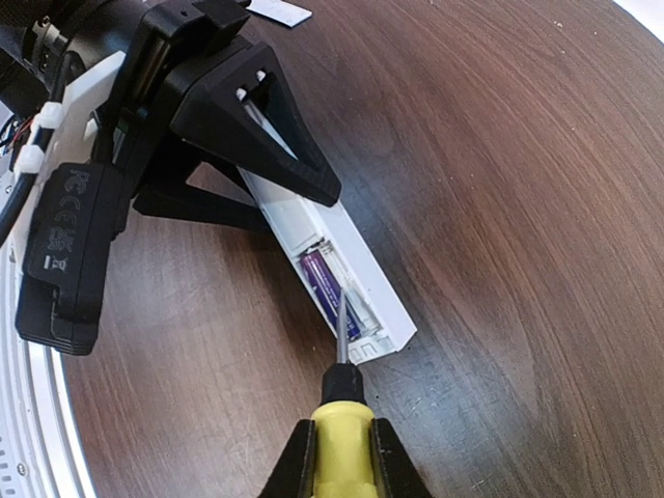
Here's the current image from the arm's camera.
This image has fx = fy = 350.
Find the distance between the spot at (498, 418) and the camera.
6.1 inches
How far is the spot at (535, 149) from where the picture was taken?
8.3 inches
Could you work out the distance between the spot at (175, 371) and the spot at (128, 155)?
5.0 inches
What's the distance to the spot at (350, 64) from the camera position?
10.2 inches
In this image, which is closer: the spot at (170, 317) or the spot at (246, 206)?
the spot at (246, 206)
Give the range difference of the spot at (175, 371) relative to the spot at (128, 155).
2.5 inches
